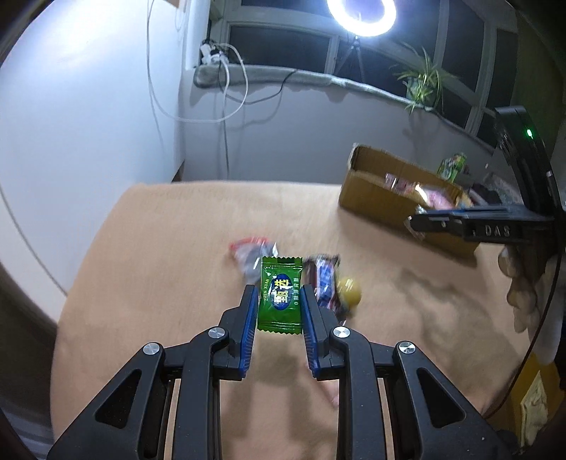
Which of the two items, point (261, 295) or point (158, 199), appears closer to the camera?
point (261, 295)

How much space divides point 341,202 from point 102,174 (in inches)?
14.26

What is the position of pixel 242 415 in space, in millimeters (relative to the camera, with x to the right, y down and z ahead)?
(-27, 130, 115)

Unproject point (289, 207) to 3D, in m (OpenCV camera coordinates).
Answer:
(0.015, -0.040, 0.304)

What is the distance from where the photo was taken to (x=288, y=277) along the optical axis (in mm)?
122

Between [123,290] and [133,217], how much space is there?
12.1 centimetres

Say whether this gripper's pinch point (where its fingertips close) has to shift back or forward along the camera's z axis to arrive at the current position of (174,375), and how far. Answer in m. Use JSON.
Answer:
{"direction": "back", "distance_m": 0.070}

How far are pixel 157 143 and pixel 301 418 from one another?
56.5cm

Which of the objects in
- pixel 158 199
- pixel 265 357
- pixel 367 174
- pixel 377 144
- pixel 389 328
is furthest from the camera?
pixel 377 144

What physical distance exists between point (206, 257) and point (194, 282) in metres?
0.035

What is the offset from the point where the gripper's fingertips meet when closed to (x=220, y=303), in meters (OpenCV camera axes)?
(-0.053, 0.026, 0.054)

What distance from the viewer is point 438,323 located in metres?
0.184

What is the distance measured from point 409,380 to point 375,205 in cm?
27.6

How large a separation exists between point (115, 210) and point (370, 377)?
1.155 ft

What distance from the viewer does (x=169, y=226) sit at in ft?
0.810

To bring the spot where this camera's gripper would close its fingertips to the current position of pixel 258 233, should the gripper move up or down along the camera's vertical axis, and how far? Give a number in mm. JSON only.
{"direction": "up", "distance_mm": 38}

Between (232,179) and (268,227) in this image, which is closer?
(268,227)

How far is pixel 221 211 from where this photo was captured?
0.280 m

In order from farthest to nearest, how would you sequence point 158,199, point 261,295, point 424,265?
point 158,199
point 424,265
point 261,295

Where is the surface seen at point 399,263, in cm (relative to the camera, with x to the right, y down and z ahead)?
(15.6, 3.6, 25.0)

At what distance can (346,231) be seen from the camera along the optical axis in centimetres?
28.2

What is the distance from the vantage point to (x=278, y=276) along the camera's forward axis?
0.123 meters

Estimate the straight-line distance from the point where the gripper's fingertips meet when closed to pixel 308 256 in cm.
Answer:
11.6

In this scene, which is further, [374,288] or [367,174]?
[367,174]

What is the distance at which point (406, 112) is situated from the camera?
633 mm

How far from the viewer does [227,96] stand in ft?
1.844

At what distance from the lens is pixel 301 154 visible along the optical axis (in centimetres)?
73.3
